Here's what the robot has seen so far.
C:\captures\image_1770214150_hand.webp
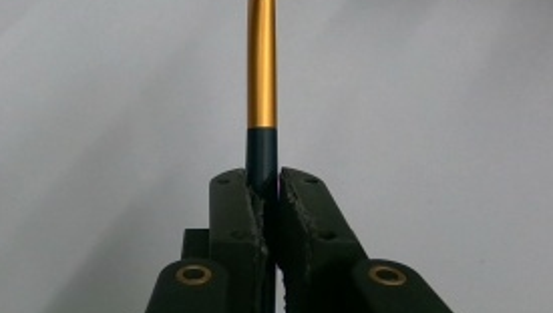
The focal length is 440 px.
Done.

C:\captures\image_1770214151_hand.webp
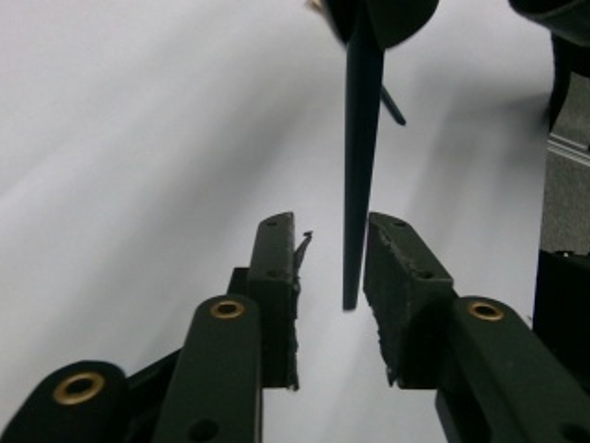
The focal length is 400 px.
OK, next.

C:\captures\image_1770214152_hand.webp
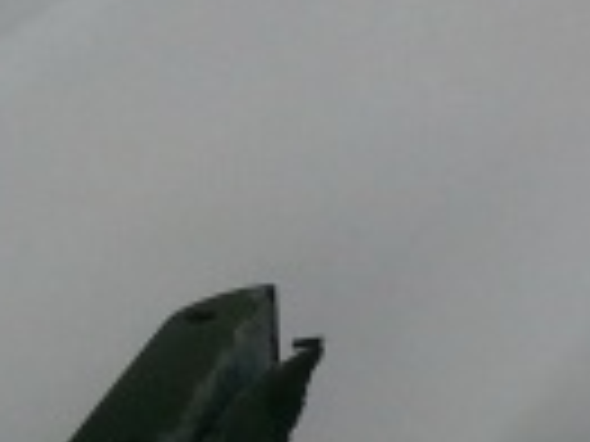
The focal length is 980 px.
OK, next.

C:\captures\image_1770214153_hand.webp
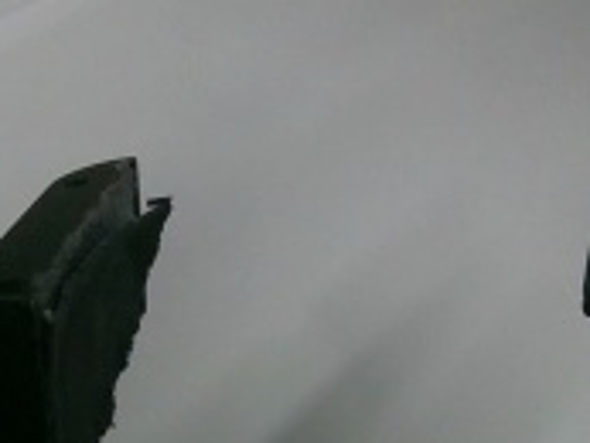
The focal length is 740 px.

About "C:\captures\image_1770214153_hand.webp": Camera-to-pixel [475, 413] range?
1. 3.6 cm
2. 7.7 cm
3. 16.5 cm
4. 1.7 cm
3
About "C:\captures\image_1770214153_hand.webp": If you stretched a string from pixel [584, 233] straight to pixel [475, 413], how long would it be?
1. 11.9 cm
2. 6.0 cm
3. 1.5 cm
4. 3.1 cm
2
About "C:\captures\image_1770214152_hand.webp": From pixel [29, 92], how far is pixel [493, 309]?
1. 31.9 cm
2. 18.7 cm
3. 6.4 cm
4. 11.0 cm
4
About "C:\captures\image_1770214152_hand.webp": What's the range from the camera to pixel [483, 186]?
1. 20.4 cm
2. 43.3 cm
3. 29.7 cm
1
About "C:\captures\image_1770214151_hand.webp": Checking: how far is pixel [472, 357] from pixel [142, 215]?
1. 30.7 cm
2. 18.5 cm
2
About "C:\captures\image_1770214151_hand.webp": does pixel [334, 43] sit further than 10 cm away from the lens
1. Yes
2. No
1
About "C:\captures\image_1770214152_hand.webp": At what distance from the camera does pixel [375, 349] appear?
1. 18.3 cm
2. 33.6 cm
1
